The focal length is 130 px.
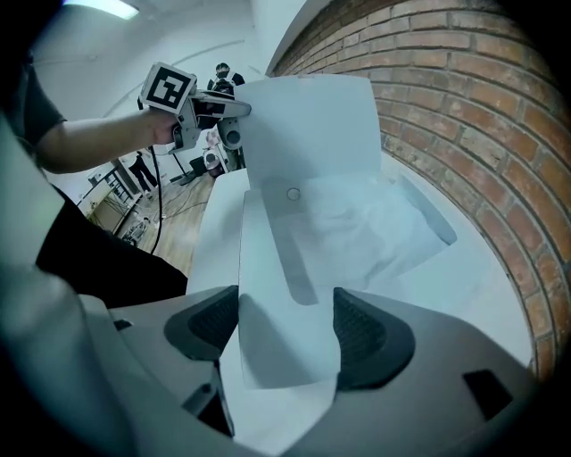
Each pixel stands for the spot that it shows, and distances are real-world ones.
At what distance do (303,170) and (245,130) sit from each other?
143 millimetres

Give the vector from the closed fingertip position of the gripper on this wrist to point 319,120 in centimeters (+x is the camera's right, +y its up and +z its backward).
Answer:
(7.8, 26.6, -12.4)

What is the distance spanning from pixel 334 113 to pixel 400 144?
28.6 centimetres

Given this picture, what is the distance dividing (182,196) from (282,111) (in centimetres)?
246.0

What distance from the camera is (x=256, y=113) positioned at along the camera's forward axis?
0.211 meters

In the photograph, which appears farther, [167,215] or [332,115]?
[167,215]

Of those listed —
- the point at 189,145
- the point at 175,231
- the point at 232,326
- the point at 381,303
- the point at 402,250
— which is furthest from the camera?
the point at 175,231

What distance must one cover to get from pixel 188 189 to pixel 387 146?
105.85 inches

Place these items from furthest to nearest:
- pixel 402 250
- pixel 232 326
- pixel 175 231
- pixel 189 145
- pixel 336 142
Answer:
pixel 175 231, pixel 336 142, pixel 189 145, pixel 402 250, pixel 232 326

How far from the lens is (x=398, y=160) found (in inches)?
13.66

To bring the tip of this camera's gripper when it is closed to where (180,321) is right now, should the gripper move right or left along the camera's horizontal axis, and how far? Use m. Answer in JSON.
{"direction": "left", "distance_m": 0.035}

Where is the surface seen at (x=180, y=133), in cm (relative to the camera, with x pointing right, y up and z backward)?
(-18.9, 16.5, -18.0)

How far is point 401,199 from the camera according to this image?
24.5 centimetres

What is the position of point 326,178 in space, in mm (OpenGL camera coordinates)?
(95, 105, -288)

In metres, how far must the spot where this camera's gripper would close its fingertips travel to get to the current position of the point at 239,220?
0.175

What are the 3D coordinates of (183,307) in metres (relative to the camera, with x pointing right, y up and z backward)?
(-0.048, -0.040, -0.049)

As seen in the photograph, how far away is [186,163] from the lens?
7.173 ft

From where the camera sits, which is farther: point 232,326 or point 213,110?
point 213,110

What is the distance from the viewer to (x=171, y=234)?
4.659 ft

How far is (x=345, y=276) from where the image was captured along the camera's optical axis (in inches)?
6.71

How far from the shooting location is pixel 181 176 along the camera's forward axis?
2.343 meters

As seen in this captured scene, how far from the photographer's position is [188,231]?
4.569ft

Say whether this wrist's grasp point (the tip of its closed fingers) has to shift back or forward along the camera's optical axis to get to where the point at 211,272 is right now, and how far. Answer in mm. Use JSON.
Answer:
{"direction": "forward", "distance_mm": 85}

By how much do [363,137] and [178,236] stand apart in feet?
6.141

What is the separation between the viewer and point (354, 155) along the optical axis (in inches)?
10.85

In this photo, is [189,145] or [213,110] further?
[189,145]

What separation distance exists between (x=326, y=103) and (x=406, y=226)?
0.945ft
